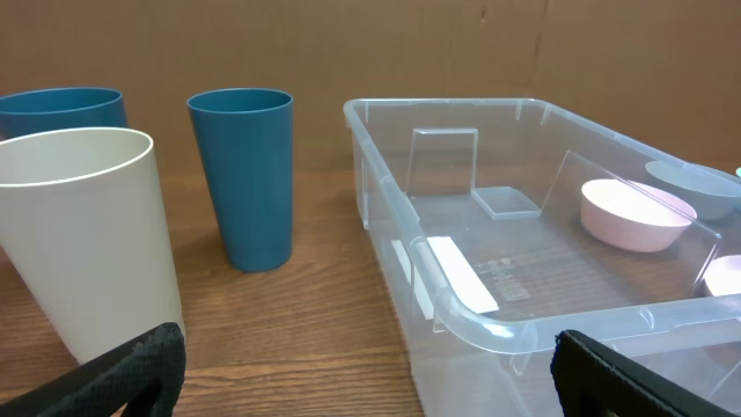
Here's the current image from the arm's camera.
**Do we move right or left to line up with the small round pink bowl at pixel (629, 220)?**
Confirmed: right.

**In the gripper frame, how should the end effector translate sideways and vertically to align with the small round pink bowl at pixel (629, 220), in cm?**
It's 25.6 cm to the right and 10.1 cm down.

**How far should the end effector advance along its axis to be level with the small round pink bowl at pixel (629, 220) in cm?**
Around 25.8 cm to go.

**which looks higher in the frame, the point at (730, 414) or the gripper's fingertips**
In the frame, the gripper's fingertips appear higher than the point at (730, 414).

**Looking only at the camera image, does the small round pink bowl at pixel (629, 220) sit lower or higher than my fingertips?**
In the camera image, the small round pink bowl at pixel (629, 220) appears higher than the fingertips.

